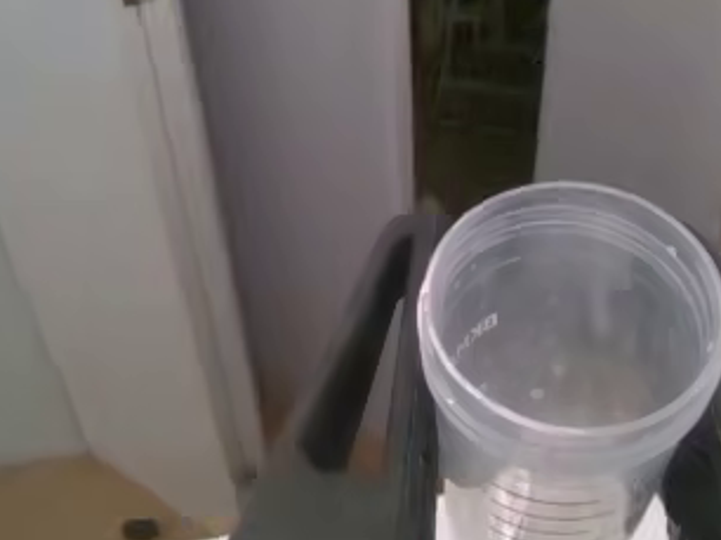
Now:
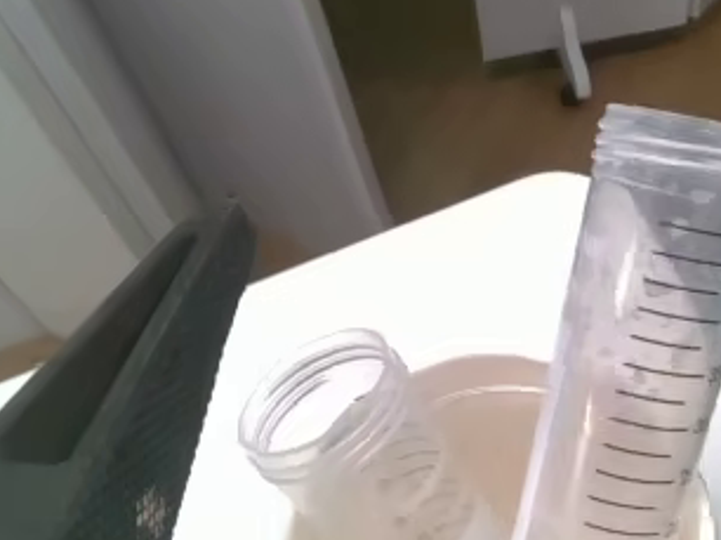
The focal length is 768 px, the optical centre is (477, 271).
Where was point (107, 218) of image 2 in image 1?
[202, 377]
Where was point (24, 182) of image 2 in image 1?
[141, 332]
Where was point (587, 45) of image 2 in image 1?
hidden
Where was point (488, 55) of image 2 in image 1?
hidden
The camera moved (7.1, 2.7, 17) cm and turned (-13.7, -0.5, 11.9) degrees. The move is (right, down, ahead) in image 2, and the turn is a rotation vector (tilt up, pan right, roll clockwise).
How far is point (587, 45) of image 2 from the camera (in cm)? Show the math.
In image 1: hidden, so can't triangulate
Estimated depth ≈ 150.0 cm
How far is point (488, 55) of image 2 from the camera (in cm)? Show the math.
In image 1: hidden, so can't triangulate
Estimated depth ≈ 143.9 cm
